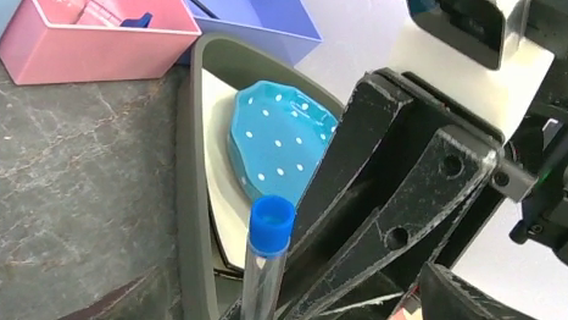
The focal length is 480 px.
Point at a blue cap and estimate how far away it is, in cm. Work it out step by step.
Position in the image: (273, 214)
Edge pixels: (267, 257), (275, 195)
Size in pixels = √((275 - 267)² + (257 - 195)²) = 63 px
Physical size ≈ 1.8 cm
Distance = focal length × physical size / size in pixels = 480 × 1.8 / 63 = 13.7 cm
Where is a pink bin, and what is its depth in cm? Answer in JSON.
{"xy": [40, 51], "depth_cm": 33.8}
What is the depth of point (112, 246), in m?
0.364
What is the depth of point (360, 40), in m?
0.666
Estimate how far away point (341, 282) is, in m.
0.178
